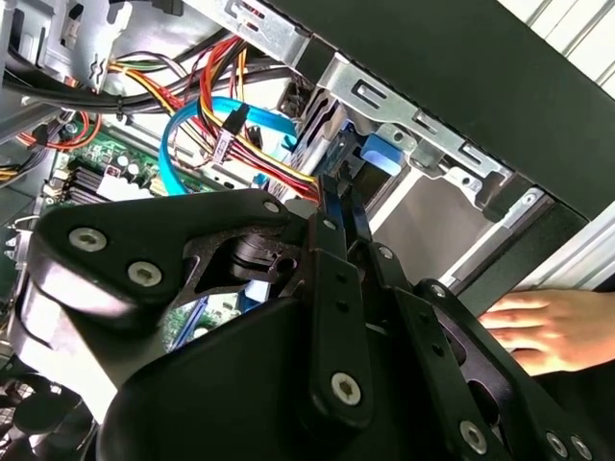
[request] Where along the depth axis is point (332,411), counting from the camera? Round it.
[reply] 6 cm
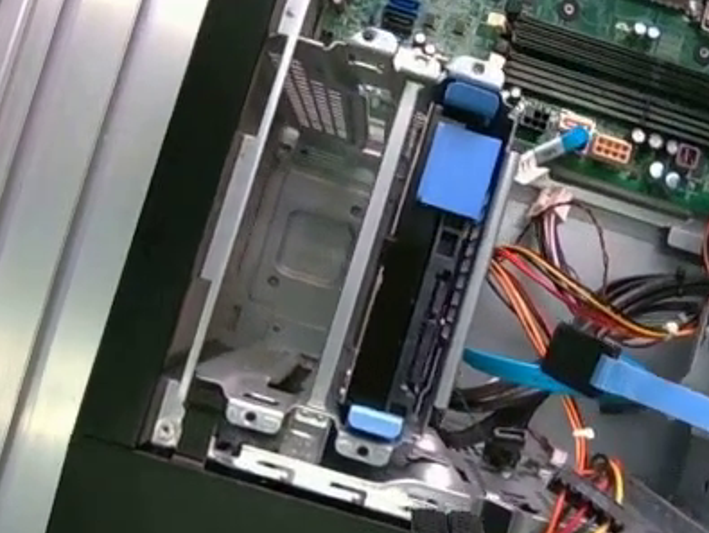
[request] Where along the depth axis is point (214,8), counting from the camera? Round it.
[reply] 21 cm
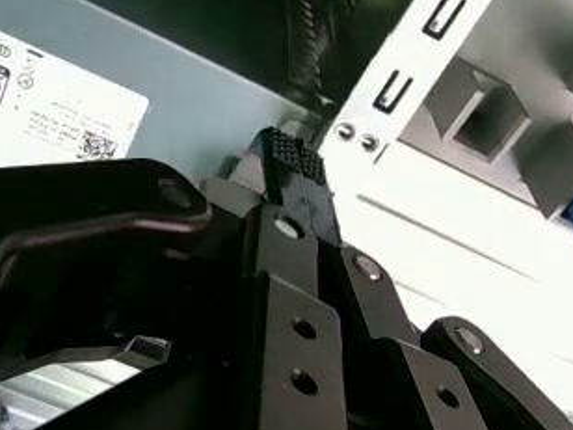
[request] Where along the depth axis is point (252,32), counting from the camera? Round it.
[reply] 23 cm
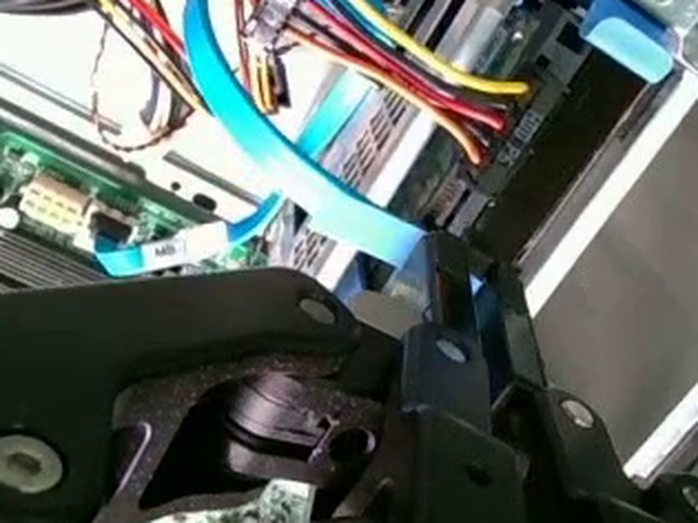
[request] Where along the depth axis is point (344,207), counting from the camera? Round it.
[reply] 16 cm
